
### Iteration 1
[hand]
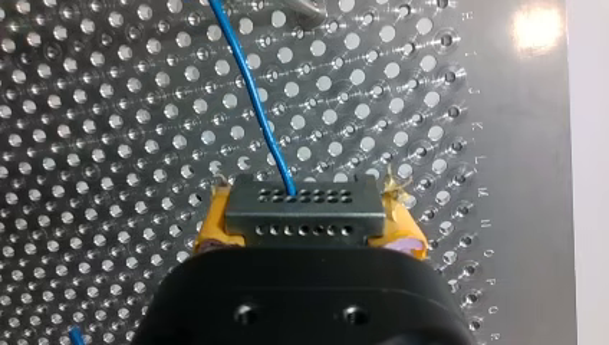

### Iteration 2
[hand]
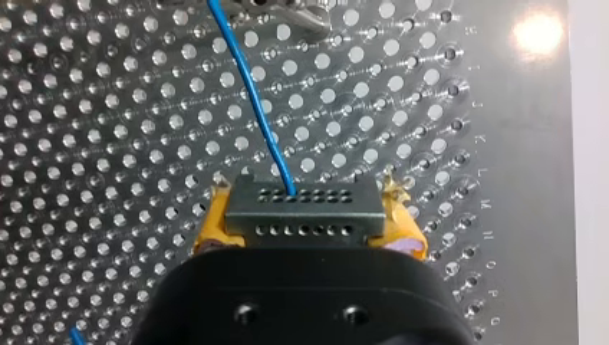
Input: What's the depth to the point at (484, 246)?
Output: 27.0 cm
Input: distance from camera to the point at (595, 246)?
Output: 25.9 cm
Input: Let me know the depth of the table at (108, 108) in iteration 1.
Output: 28.5 cm
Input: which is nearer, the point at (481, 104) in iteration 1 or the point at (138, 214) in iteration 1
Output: the point at (481, 104) in iteration 1
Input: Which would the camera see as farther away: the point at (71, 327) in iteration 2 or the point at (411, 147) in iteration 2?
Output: the point at (71, 327) in iteration 2
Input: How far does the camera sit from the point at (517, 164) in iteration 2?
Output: 25.3 cm
